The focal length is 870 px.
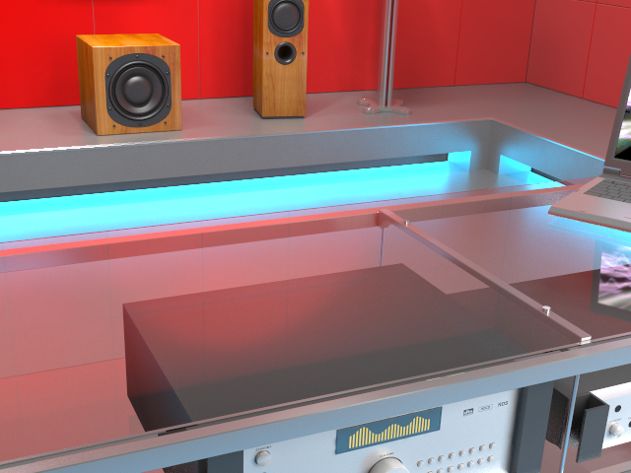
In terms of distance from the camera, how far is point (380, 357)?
3.10 ft

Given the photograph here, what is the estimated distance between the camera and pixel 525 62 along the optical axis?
16.9 feet

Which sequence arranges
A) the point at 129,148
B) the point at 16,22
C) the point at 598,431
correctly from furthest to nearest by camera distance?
the point at 16,22 → the point at 129,148 → the point at 598,431

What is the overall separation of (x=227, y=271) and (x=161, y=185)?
8.98 feet

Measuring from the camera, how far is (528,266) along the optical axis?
1.21 meters

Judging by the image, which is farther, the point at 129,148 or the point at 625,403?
the point at 129,148

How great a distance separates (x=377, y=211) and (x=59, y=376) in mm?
669

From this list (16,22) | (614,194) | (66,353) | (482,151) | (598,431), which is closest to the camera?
(66,353)

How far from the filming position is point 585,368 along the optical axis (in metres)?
1.00

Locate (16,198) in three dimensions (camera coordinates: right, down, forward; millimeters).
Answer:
(-1221, -154, 3581)

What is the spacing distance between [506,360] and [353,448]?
0.19 meters

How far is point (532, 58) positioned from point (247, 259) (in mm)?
4274

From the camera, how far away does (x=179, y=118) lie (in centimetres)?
374

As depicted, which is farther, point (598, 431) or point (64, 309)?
point (598, 431)

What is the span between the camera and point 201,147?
3631mm

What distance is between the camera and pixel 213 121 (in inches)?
155

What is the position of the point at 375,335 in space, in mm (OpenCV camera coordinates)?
(68, 113, 993)

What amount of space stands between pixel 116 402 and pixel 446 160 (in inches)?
146

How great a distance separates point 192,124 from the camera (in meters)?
3.87

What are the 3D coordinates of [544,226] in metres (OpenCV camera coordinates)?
(0.36, -0.02, 1.38)

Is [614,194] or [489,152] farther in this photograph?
[489,152]

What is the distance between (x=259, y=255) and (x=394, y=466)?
38 centimetres

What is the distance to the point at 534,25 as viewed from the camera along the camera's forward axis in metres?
5.06
